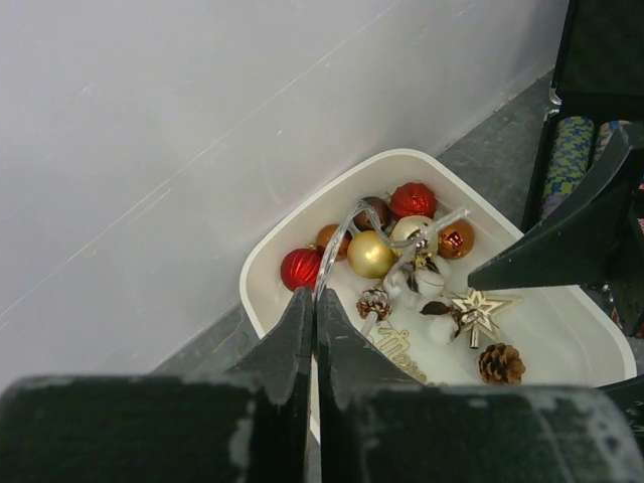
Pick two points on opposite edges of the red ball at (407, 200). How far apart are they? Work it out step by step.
Actual size ~ 5.3 cm
Opposite edges: (390, 200), (436, 200)
Size in the image = 436 - 390 = 46 px
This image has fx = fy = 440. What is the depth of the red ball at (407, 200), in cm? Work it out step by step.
Distance from the camera = focal length * actual size / size in the image = 440 * 5.3 / 46 = 50.7 cm
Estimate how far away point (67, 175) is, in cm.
33.6
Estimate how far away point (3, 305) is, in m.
0.385
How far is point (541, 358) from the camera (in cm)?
44.4
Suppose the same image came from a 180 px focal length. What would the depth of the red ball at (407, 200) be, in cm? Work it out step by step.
Distance from the camera = focal length * actual size / size in the image = 180 * 5.3 / 46 = 20.7 cm
